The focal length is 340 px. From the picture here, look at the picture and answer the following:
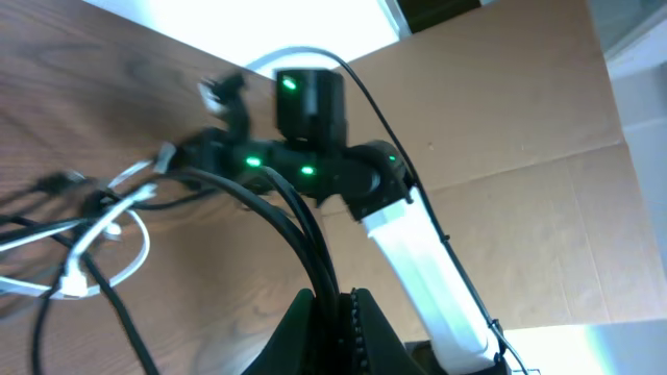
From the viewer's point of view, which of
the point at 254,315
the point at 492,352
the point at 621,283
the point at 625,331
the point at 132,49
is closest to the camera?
the point at 492,352

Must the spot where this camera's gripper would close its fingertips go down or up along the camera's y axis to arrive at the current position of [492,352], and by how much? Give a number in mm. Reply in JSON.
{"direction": "down", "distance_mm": 126}

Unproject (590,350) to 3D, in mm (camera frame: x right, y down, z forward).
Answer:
(1026, 656, 1350)

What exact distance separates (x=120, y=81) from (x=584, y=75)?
0.923 m

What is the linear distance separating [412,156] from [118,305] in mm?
731

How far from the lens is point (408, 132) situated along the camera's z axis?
919mm

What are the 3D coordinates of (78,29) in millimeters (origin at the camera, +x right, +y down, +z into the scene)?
(-358, -220, 465)

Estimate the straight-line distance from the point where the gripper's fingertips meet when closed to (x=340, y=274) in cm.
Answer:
96.0

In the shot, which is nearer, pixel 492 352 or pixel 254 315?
pixel 492 352

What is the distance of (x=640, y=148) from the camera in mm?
1388

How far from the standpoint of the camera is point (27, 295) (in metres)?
0.346

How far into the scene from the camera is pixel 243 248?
672 millimetres

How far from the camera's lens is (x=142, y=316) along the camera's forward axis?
0.451 m

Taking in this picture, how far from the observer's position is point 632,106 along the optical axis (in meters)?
1.393

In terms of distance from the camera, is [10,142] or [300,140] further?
[10,142]

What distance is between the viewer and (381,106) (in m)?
0.943

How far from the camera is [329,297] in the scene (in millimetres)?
86

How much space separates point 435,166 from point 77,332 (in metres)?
0.791

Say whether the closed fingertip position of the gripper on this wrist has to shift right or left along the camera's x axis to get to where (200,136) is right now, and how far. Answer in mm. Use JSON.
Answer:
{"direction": "left", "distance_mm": 133}

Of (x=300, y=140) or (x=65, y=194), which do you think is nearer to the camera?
(x=300, y=140)

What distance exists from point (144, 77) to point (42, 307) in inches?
14.36

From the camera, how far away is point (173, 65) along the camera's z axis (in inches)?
24.24

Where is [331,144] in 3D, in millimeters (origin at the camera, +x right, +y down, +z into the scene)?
(-4, -41, 319)

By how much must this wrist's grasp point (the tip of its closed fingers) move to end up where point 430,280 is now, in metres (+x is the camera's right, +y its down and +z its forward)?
(0.090, 0.053, 0.221)

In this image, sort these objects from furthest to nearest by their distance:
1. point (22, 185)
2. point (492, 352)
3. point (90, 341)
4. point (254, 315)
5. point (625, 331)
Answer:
point (625, 331)
point (254, 315)
point (90, 341)
point (22, 185)
point (492, 352)

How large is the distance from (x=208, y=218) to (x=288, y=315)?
57.3 cm

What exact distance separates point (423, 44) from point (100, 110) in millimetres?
751
